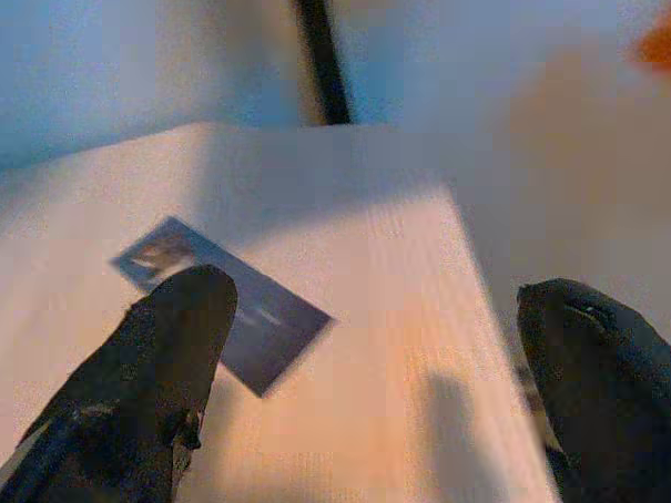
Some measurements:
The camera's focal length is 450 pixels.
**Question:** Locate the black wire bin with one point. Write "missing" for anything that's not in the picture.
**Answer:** missing

